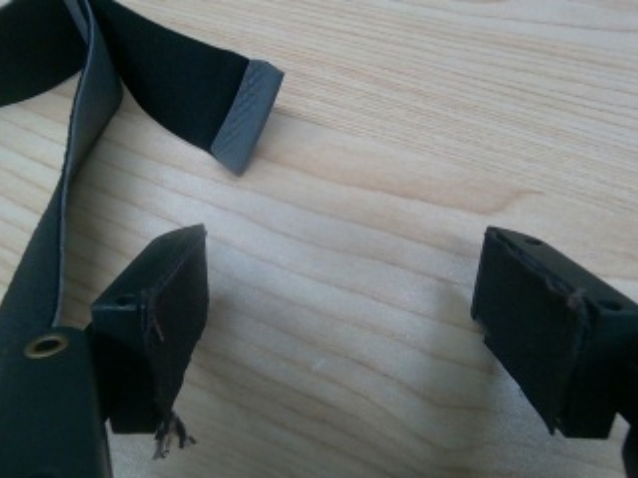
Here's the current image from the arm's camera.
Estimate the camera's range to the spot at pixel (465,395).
That's 0.101 m.

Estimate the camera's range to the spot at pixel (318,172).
That's 0.129 m.

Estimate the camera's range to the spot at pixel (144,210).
That's 0.120 m.

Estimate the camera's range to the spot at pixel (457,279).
That's 0.114 m.

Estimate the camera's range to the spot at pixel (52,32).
That's 0.126 m.

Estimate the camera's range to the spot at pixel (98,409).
That's 0.049 m.

